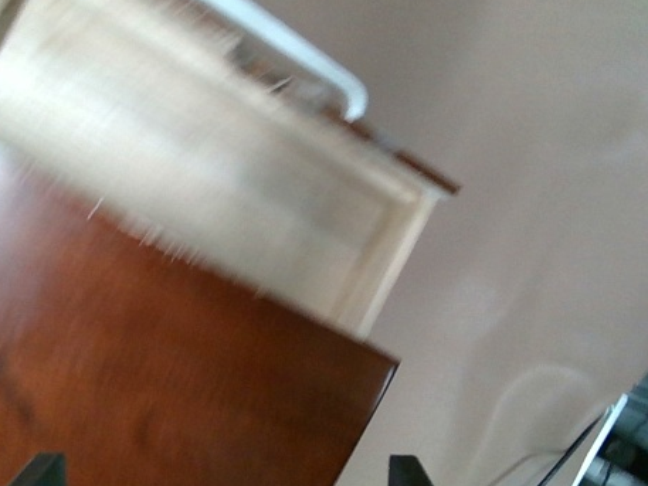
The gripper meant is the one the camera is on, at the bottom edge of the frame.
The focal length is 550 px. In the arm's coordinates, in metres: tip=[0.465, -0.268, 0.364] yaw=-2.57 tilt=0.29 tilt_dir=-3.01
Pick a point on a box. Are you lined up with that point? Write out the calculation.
Box: at (84, 363)
Going straight down, the gripper lands at: (165, 323)
Gap right in the picture ≈ -0.046 m
Gap up in the picture ≈ -0.018 m
Picture right, in the arm's axes = (cos(yaw), sin(yaw)) = (cos(-2.57), sin(-2.57)) = (-0.841, -0.541)
Picture up, in the arm's axes = (-sin(yaw), cos(yaw)) = (0.541, -0.841)
Move = gap right × picture right + gap up × picture up = -0.046 × (-0.841, -0.541) + (-0.018) × (0.541, -0.841) = (0.029, 0.040) m
New position = tip + move = (0.465, -0.268) + (0.029, 0.040) = (0.494, -0.228) m
Distance to move = √(0.029² + 0.040²) = 0.049 m
Lined up (within 0.02 m)? 0.049 ≥ 0.02, so no
